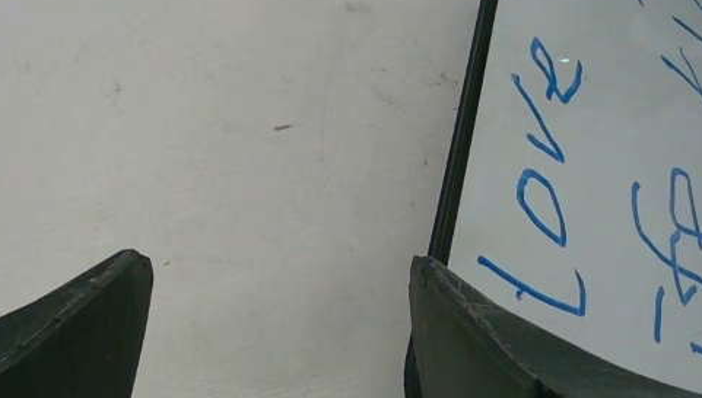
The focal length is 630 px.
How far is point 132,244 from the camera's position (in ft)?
1.267

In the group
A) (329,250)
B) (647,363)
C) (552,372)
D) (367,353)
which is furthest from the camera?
(329,250)

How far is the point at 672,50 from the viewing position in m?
0.332

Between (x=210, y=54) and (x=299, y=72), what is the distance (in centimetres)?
6.9

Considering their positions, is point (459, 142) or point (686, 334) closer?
point (459, 142)

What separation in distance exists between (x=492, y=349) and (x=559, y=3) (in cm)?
23.5

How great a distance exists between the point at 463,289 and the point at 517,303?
101mm

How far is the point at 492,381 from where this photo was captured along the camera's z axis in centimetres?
8.6

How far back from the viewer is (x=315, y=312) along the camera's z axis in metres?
0.373

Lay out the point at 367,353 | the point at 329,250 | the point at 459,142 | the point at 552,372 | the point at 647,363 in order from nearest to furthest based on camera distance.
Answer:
the point at 552,372, the point at 459,142, the point at 647,363, the point at 367,353, the point at 329,250

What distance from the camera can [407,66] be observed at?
47.2 cm

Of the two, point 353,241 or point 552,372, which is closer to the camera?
point 552,372

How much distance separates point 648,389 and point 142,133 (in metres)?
0.401

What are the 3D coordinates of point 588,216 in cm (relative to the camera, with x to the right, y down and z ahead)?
(9.0, 0.7, 24.9)

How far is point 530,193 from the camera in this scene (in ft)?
0.769

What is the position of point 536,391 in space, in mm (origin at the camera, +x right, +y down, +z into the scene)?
(21, 22, 74)

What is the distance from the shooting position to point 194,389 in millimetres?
345

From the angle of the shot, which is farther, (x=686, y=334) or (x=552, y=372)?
(x=686, y=334)

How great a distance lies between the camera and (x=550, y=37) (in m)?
0.274

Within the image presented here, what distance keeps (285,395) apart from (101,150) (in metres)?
0.208

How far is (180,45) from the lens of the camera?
1.539 feet

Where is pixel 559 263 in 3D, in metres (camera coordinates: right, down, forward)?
(0.074, 0.023, 0.232)

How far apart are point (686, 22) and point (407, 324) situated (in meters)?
0.224
